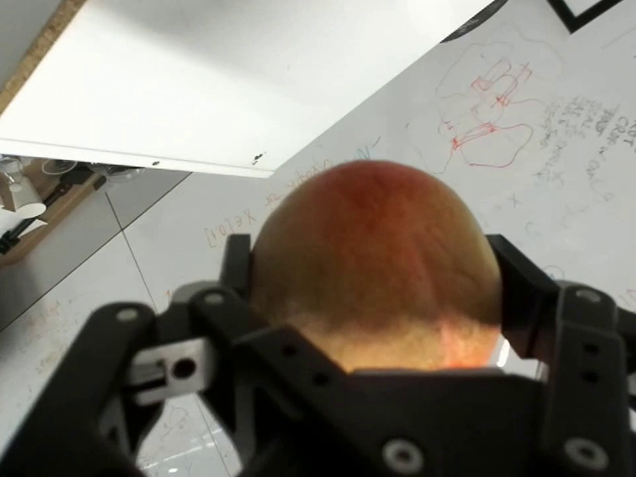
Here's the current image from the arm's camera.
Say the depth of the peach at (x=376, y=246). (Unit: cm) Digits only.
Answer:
13.3
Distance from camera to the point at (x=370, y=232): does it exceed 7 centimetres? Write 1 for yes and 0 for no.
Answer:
1
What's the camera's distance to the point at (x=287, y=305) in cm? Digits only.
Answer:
13.3
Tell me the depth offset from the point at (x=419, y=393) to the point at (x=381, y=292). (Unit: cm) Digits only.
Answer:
3.9
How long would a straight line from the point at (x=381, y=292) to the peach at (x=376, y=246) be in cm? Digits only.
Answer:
1.3
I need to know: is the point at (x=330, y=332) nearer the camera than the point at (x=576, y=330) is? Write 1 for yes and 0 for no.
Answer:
0
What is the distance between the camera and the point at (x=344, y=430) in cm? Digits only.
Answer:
7.0
